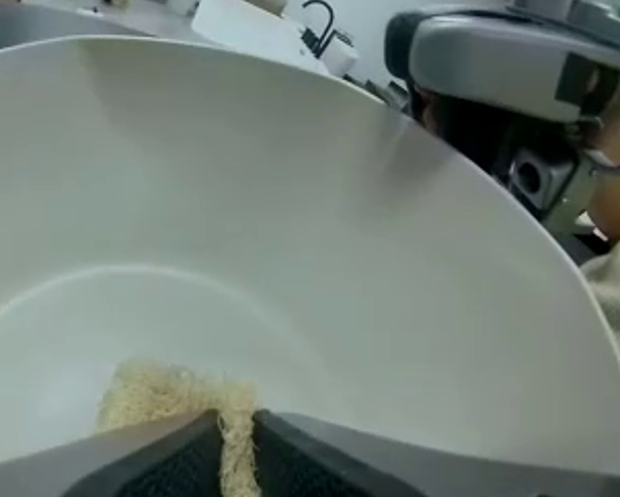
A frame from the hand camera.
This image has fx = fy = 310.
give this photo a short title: gripper inside a pale round container
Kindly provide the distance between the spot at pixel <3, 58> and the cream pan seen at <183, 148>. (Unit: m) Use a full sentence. The Euclidean distance from the spot at pixel <3, 58> to the cream pan seen at <183, 148> measures 0.091 m.
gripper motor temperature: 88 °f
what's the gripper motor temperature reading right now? the gripper motor is reading 88 °f.
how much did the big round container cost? there's no way to tell its price from the photo.
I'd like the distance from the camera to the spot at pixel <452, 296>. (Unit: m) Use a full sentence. The range from the camera to the spot at pixel <452, 296> is 0.131 m.
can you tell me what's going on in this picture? a gripper's dark fingers are holding a pale yellow, fibrous piece of material inside a big off-white round container, with a cluttered work area and some grey equipment behind it.
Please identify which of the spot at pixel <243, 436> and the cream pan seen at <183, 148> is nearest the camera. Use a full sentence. Between the spot at pixel <243, 436> and the cream pan seen at <183, 148>, the lens is nearest to the spot at pixel <243, 436>.
